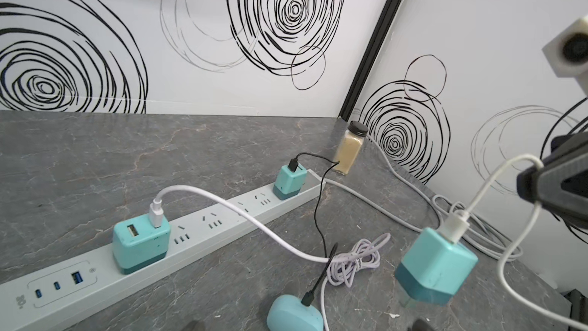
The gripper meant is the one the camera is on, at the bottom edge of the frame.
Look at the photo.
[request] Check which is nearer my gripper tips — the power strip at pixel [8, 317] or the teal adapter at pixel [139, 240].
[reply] Nearer: the teal adapter
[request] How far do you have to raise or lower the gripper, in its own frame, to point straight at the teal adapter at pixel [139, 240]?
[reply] 2.0 inches down
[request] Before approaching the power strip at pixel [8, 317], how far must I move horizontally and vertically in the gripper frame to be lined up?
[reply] 8.5 inches left; 3.1 inches down
